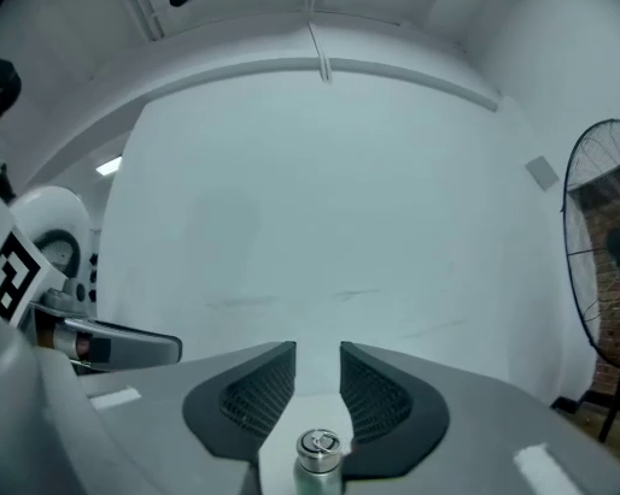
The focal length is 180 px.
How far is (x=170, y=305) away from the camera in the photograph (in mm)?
480

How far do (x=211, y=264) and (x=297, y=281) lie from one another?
0.263 metres

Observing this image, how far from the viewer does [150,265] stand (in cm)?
50.8

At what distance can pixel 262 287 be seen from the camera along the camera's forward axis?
0.491 m

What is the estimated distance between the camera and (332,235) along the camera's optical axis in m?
0.522

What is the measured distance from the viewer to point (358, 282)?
0.490 meters

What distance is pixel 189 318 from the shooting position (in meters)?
0.471

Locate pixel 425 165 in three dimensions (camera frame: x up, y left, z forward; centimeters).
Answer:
(31.3, -42.8, 58.2)

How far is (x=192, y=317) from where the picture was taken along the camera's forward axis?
472mm

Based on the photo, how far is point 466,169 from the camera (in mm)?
586

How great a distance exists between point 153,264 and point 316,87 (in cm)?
97.6

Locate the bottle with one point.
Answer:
(317,471)

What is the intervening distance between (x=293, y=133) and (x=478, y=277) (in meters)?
0.839

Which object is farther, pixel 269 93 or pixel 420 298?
pixel 269 93

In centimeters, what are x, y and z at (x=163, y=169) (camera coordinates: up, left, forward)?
(32.0, 58.9, 59.4)

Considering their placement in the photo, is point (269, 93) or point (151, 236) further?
point (269, 93)

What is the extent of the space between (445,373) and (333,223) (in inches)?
19.34

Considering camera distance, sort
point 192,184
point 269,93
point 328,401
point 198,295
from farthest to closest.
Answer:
point 269,93 → point 192,184 → point 198,295 → point 328,401
